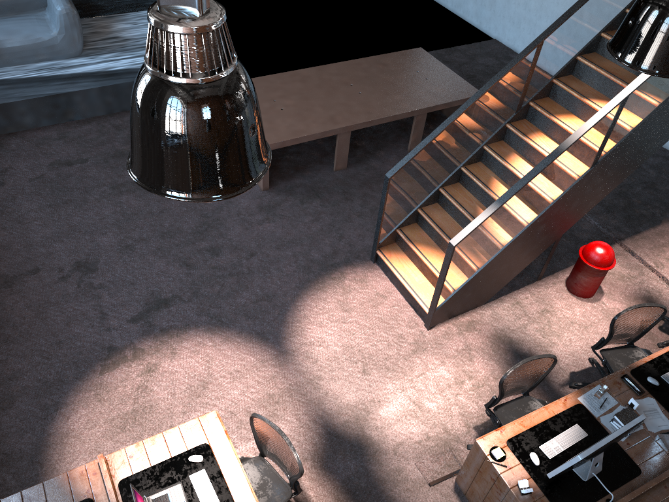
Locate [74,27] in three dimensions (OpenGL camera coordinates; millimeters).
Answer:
(-3952, 3387, -8794)

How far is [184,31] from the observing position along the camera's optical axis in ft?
4.80

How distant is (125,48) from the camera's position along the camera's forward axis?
943cm

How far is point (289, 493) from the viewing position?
447 centimetres

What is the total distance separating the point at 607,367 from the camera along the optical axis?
18.6 ft

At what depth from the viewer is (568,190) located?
5.89 m

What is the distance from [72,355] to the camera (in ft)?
18.8

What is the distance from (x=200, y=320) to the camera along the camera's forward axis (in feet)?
20.3

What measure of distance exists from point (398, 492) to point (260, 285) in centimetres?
271

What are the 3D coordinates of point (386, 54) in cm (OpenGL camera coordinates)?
(85, 320, -944)

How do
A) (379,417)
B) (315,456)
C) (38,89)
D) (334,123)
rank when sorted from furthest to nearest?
(38,89) → (334,123) → (379,417) → (315,456)

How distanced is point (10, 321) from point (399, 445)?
13.6ft

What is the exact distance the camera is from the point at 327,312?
21.0ft

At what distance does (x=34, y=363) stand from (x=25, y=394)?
352mm

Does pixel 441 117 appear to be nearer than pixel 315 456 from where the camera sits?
No

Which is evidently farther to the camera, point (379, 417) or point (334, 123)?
point (334, 123)

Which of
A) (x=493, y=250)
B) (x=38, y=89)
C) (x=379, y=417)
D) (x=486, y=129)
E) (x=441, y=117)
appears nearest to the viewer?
(x=379, y=417)

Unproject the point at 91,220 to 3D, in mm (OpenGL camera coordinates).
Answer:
(-3002, 375, -7148)

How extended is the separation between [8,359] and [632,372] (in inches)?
232

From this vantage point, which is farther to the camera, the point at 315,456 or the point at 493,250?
the point at 493,250

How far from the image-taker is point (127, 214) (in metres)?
7.28

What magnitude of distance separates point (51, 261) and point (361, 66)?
5311 mm

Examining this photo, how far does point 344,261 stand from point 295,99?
2.67 meters
